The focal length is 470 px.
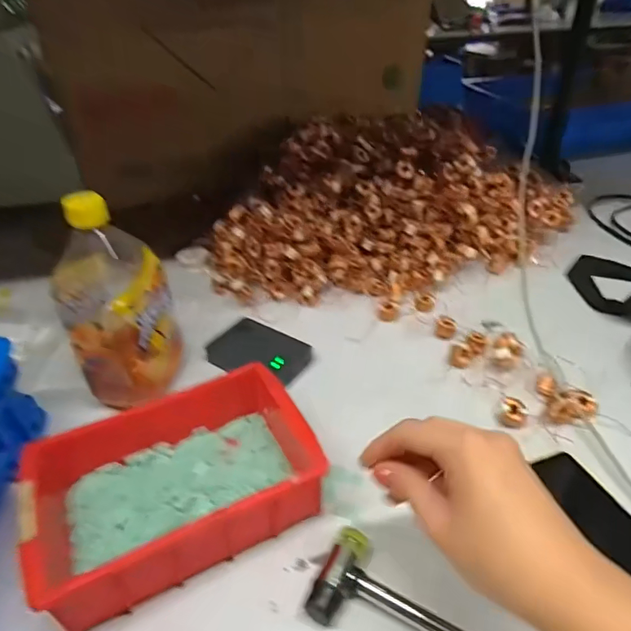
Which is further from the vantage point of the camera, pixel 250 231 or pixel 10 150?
pixel 10 150

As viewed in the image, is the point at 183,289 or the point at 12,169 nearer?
the point at 183,289

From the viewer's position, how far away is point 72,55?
668 mm

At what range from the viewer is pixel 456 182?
24.81 inches

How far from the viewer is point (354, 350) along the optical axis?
0.522 meters

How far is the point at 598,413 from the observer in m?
0.447

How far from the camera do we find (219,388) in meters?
0.418

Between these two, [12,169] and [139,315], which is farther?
[12,169]

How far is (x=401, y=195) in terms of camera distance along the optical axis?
646 millimetres

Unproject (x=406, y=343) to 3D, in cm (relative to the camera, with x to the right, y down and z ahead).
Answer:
(10.2, 3.2, 52.8)

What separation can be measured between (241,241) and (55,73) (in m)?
0.381

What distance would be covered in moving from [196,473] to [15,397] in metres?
0.171

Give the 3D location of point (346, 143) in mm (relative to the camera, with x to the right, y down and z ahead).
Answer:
(45, -251, 686)

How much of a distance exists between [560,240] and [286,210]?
0.418m

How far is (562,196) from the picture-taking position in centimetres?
71.6

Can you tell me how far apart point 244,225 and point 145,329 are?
0.236 meters

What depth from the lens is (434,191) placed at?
25.04 inches

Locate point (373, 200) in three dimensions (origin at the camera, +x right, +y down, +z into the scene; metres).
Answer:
(0.080, -0.159, 0.648)

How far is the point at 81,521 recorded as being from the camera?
365 mm

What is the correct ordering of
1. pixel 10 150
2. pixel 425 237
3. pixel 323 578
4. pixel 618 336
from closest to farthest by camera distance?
pixel 323 578 → pixel 618 336 → pixel 425 237 → pixel 10 150

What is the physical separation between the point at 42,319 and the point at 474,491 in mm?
510

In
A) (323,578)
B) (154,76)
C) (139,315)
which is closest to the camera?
(323,578)

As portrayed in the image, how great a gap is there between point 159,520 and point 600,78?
1449mm
